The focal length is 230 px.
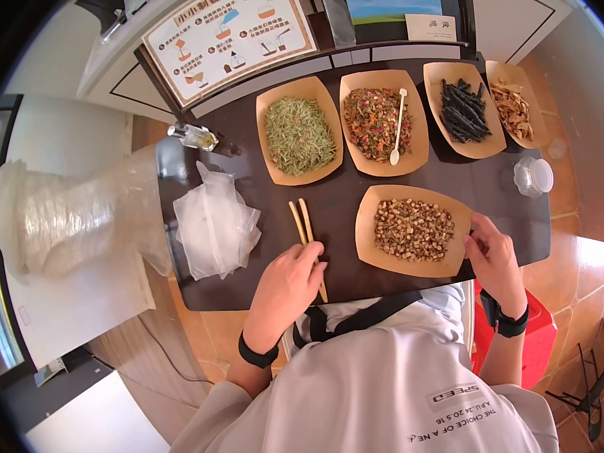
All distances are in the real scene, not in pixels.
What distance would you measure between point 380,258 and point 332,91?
26.3cm

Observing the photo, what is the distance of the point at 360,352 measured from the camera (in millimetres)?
247

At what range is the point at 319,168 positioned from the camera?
34.4 centimetres

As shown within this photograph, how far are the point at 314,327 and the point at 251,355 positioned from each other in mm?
143

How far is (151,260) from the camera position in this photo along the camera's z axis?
126.8 cm

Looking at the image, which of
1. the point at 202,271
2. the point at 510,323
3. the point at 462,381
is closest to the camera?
the point at 462,381

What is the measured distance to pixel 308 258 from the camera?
296 mm

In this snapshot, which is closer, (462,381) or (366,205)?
(462,381)

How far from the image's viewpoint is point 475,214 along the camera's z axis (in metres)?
0.257

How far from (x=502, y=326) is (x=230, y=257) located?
422 millimetres

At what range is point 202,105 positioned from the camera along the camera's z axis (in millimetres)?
437

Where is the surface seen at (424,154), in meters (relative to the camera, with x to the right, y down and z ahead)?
(0.170, -0.105, 0.283)

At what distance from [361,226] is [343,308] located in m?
0.146

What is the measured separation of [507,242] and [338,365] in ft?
0.880

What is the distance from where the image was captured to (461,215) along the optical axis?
28.0 cm

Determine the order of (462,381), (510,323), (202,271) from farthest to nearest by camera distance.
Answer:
(202,271) > (510,323) > (462,381)

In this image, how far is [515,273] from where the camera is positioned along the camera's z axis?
7.70 inches

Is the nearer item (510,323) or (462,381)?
(462,381)

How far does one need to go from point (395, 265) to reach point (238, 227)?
0.814 ft

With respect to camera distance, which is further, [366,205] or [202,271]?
[202,271]

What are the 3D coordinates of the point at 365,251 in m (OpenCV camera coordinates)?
(0.089, 0.036, 0.320)

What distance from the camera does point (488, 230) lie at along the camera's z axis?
232 millimetres

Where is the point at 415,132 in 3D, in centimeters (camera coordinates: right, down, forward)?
(16.7, -14.5, 29.9)
